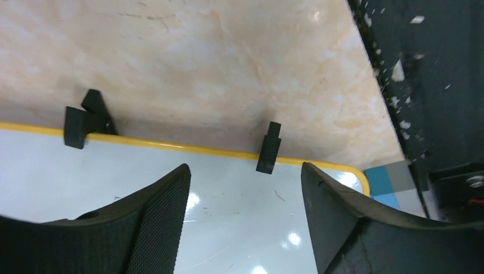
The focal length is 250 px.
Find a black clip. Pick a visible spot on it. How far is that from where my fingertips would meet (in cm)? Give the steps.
Where the fingertips would meet: pixel (245, 169), depth ~ 14.9 cm
Black clip: pixel (89, 121), depth ~ 18.4 cm
Ahead = object depth - fingertip depth = 18.4 - 14.9 = 3.5 cm
Right of the fingertips ~ -11.7 cm
Down from the fingertips ~ -3.1 cm
Total distance = sqrt(ahead**2 + right**2 + down**2) = sqrt(3.5**2 + (-11.7)**2 + (-3.1)**2) = 12.6 cm
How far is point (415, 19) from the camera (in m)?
0.134
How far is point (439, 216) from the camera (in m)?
0.313
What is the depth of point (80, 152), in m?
0.190
